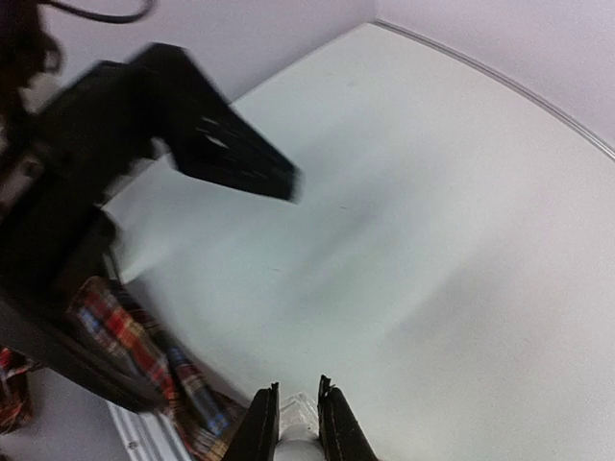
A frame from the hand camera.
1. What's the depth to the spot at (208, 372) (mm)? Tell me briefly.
The camera sees the spot at (208, 372) at a depth of 369 mm.
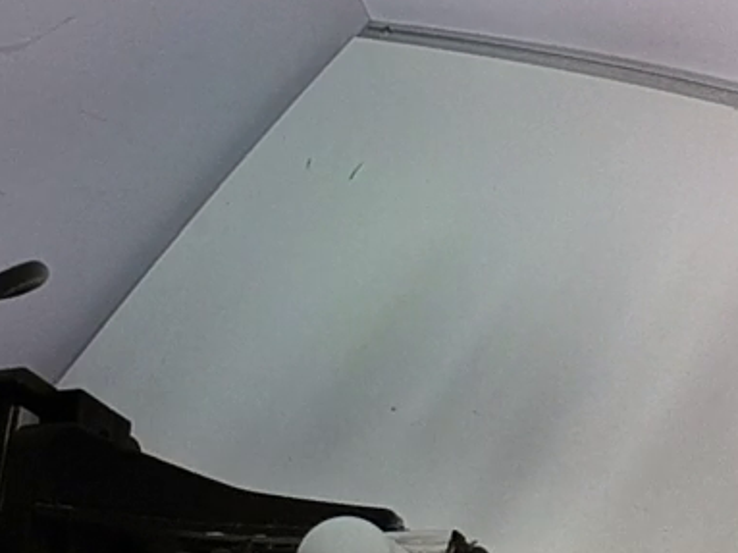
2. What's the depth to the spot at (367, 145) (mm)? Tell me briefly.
The camera sees the spot at (367, 145) at a depth of 666 mm.
